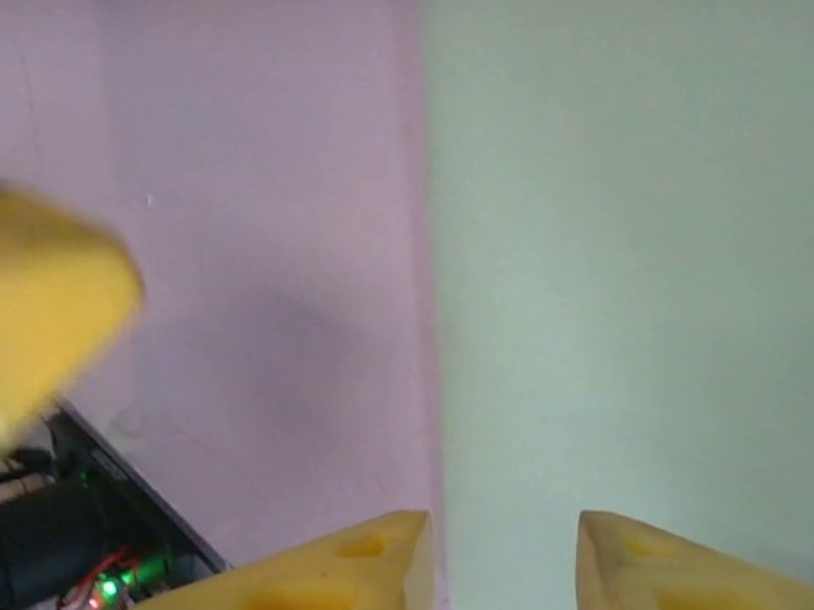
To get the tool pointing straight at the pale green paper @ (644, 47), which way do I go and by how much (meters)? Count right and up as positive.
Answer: (+0.026, +0.054)
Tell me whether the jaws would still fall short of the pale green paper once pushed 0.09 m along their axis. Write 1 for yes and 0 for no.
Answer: 0
